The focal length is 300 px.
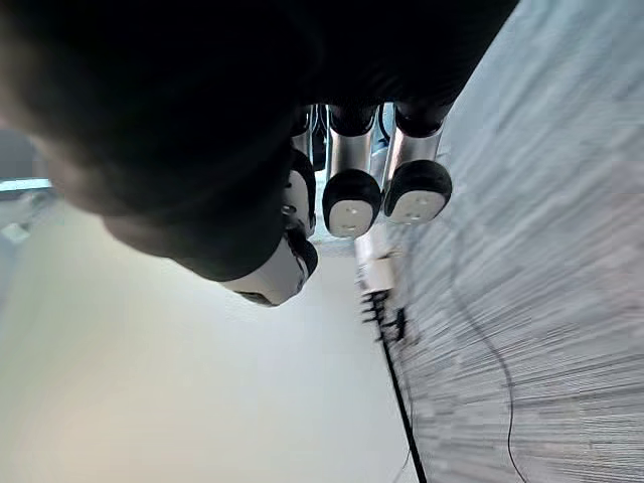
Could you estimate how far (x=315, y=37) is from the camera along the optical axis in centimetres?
5.8

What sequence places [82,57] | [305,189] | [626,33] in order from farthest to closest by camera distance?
[626,33], [305,189], [82,57]

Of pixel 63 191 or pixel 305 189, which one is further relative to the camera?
pixel 305 189

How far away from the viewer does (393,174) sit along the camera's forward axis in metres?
0.127

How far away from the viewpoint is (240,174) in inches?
2.53

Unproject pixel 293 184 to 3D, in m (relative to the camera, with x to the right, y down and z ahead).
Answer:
(-0.007, -0.025, 0.108)

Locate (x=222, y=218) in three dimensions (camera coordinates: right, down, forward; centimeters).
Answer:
(-2.1, -0.8, 7.1)

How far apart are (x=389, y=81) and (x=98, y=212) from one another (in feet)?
0.233

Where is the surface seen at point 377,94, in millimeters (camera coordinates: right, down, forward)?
(16, -39, 75)

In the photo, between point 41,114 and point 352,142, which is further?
point 352,142

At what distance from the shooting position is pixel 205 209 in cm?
6.6

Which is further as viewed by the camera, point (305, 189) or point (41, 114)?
point (305, 189)

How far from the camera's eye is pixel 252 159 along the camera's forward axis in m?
0.063

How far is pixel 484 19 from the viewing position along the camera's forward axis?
0.200 feet

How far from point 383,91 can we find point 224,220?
5.0 centimetres

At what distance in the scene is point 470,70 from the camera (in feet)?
0.246

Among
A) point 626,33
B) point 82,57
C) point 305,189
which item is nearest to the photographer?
point 82,57

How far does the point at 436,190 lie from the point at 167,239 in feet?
0.317

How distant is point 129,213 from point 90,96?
0.95 inches

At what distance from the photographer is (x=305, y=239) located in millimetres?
124

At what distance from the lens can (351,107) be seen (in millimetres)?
103

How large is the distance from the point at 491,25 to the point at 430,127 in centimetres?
4.7

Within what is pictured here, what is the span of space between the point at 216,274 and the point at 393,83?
6.8 centimetres
